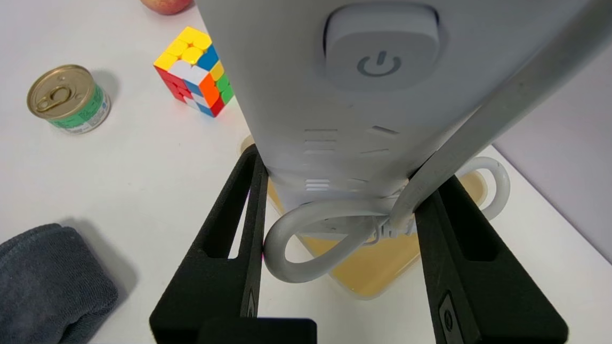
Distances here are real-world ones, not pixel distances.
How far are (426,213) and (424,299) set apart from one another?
0.664ft

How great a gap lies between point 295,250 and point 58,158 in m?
0.263

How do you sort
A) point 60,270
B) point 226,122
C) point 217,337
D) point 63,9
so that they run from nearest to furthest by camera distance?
1. point 217,337
2. point 60,270
3. point 226,122
4. point 63,9

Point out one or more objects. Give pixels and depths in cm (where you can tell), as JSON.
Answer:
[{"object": "rounded power button", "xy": [380, 45], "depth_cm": 5.6}, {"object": "cord", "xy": [304, 213]}]

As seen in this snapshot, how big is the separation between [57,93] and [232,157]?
19.1cm

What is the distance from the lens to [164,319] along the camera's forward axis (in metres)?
0.073

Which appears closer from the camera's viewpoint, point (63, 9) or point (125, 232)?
point (125, 232)

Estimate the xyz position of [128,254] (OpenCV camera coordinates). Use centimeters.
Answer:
(-15.8, 7.4, 30.8)

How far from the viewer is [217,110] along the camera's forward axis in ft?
1.168

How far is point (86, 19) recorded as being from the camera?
430 mm

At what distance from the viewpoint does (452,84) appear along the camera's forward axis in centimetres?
6.8

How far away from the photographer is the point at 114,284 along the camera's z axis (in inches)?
10.82

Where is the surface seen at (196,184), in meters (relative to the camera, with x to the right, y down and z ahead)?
(-0.104, 0.012, 0.332)

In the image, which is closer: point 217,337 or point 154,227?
point 217,337

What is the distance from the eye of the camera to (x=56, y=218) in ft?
1.068

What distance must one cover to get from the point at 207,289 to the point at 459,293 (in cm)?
5.8

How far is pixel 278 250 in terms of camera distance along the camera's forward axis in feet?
0.396

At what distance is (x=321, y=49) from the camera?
6.1 centimetres
